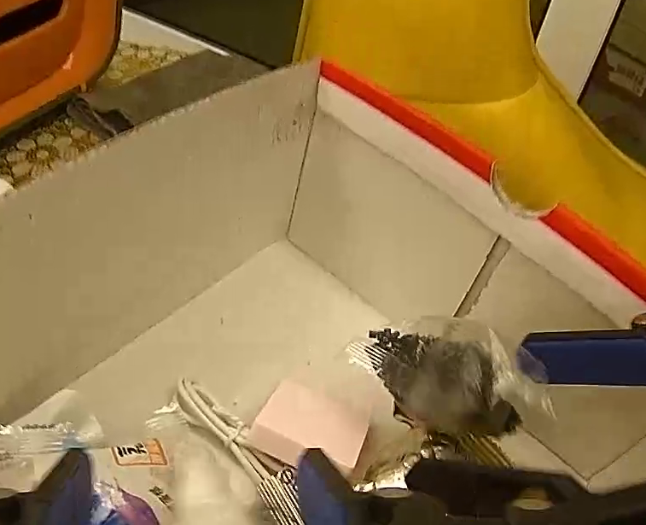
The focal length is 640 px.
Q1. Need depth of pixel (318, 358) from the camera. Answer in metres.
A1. That's 0.285 metres.

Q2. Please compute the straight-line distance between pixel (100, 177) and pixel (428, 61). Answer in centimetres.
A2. Roughly 30.0 centimetres.

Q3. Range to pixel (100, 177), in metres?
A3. Looks like 0.195 metres.

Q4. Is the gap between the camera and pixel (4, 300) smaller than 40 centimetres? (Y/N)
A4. Y.

